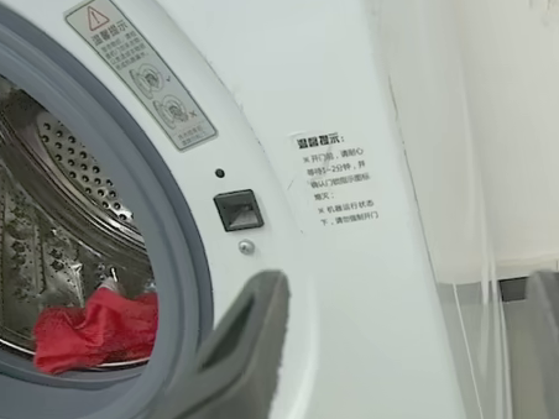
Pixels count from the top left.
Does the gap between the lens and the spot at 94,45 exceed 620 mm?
No
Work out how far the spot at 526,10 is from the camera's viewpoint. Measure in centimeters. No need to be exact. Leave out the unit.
77
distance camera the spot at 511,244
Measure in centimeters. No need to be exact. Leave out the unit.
92
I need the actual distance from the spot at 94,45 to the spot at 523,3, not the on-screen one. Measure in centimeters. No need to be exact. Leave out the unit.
63
